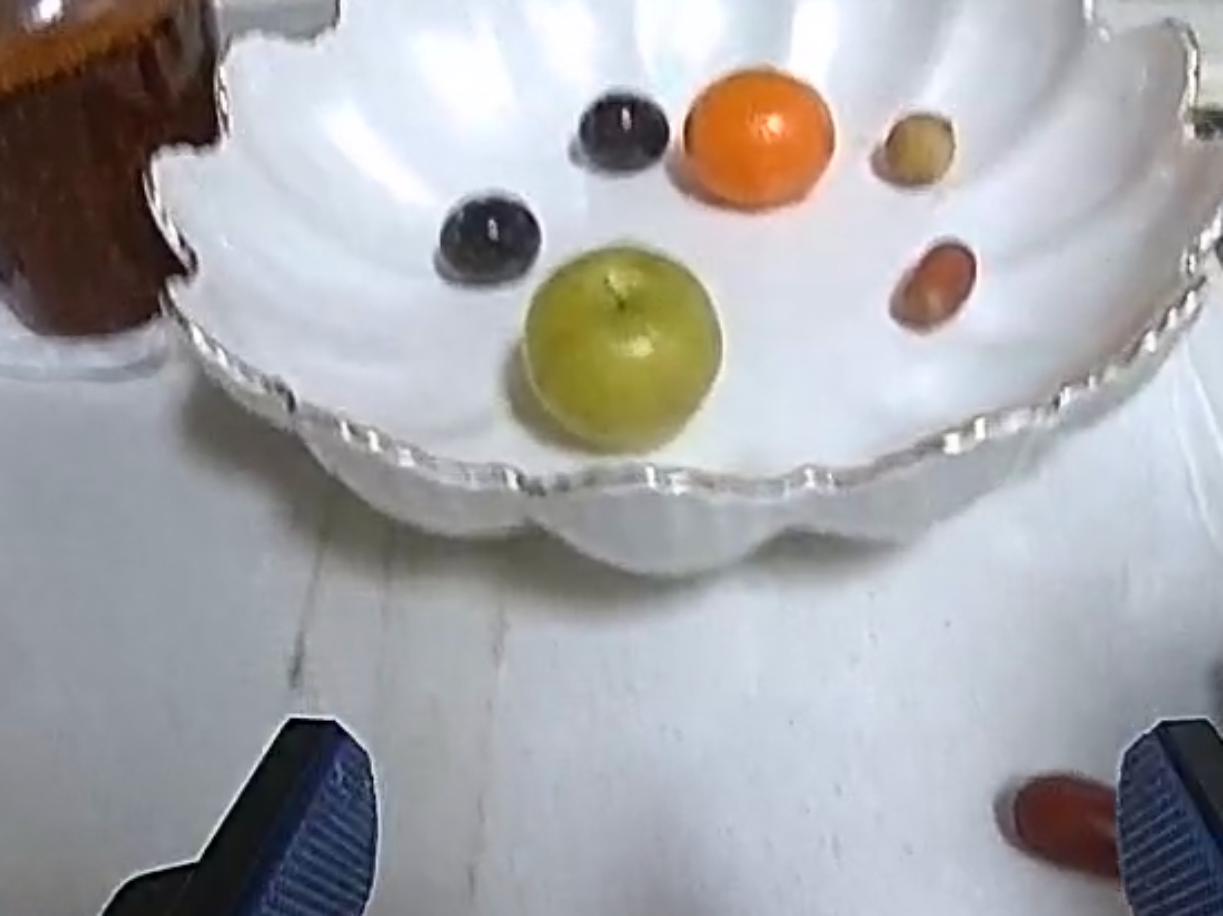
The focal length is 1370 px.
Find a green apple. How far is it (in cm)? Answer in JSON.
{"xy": [619, 347], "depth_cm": 31.0}
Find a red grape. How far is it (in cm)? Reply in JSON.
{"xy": [1052, 817], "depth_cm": 25.3}
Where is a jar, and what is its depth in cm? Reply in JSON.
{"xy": [52, 54], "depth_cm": 32.2}
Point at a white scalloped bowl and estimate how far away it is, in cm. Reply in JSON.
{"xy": [1095, 78], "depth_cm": 39.0}
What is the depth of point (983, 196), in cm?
40.6
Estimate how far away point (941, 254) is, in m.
0.365
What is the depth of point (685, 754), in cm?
28.2
